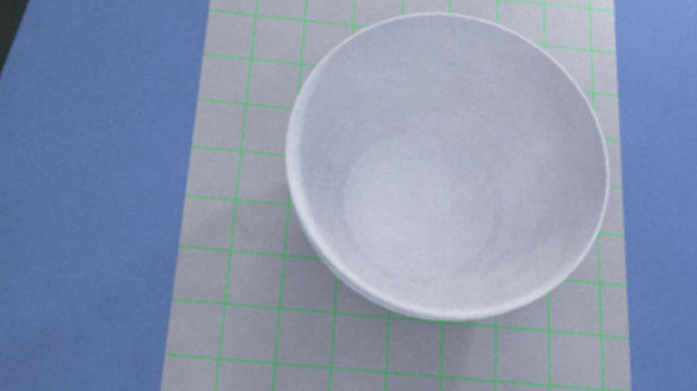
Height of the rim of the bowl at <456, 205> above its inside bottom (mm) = 89
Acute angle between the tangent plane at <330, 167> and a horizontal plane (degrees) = 51
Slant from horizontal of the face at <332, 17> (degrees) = 0
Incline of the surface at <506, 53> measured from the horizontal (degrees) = 80
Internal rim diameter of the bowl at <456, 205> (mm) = 194
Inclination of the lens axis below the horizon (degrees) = 69
